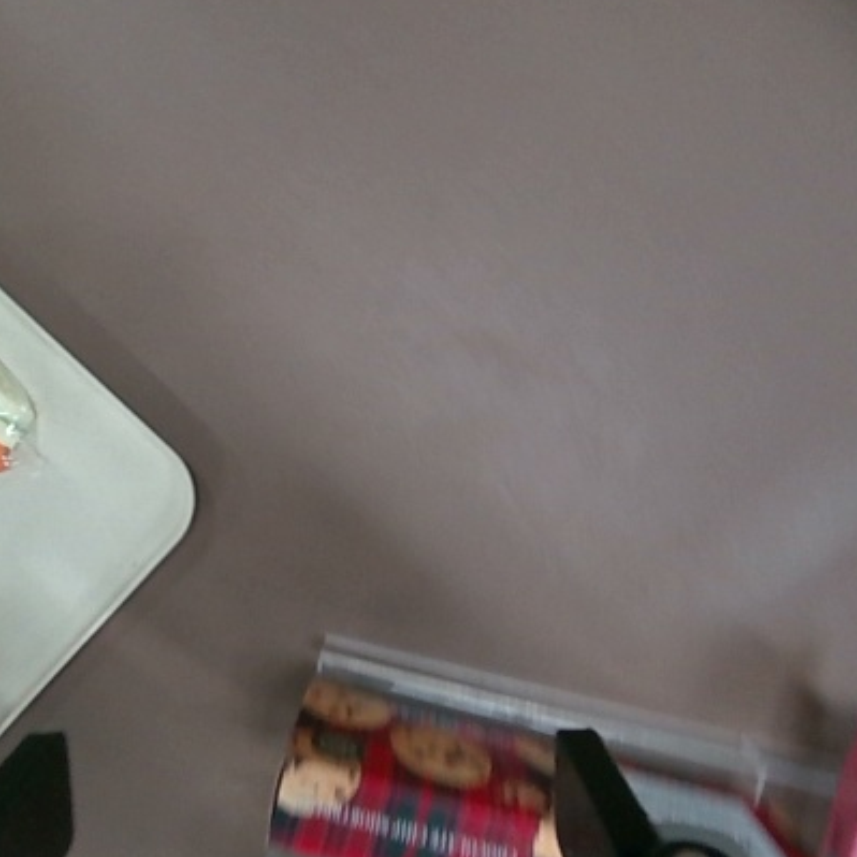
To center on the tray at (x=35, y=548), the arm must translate left.
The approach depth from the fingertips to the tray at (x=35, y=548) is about 28.6 cm.
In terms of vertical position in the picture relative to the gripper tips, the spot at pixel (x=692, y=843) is further down.
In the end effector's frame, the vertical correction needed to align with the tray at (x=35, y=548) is 3.4 cm down.
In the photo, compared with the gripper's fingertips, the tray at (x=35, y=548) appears higher.
